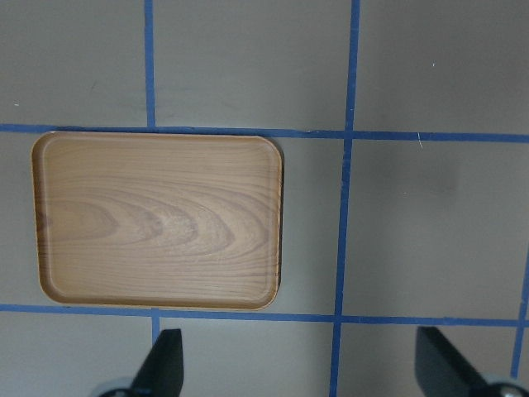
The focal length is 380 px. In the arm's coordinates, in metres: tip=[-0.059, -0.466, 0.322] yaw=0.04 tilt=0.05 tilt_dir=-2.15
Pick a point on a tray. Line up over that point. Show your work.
Tray: at (151, 219)
Where the gripper would land: (283, 208)
Error right in the picture ≈ -0.170 m
Error up in the picture ≈ -0.013 m
Picture right, in the arm's axes = (cos(yaw), sin(yaw)) = (cos(0.04), sin(0.04)) = (0.999, 0.040)
Picture up, in the arm's axes = (-sin(yaw), cos(yaw)) = (-0.040, 0.999)
Move = error right × picture right + error up × picture up = -0.170 × (0.999, 0.040) + (-0.013) × (-0.040, 0.999) = (-0.169, -0.020) m
Target = tip + move = (-0.059, -0.466) + (-0.169, -0.020) = (-0.228, -0.486) m
Distance to move = √((-0.169)² + (-0.020)²) = 0.170 m
Lined up before moving (within 0.02 m)? 0.170 ≥ 0.02, so no
